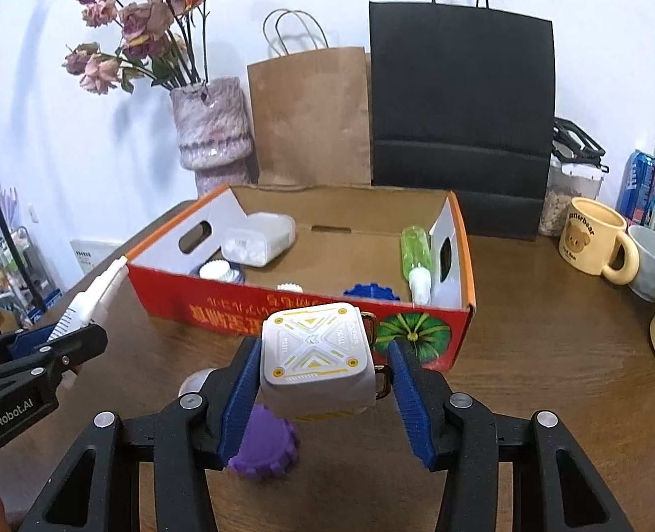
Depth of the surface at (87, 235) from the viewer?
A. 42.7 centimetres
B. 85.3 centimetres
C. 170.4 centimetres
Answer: B
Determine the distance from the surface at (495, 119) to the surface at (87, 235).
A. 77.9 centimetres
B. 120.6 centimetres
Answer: B
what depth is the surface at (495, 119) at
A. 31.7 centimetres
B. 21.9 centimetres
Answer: A
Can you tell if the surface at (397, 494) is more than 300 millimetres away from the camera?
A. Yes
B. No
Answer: B
